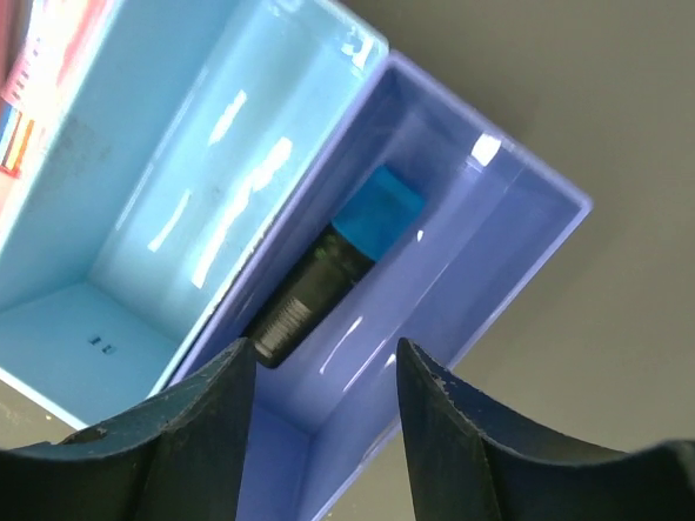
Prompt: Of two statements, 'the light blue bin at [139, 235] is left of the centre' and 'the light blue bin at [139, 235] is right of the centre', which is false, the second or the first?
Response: the second

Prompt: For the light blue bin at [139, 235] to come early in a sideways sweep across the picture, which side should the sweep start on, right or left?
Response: left

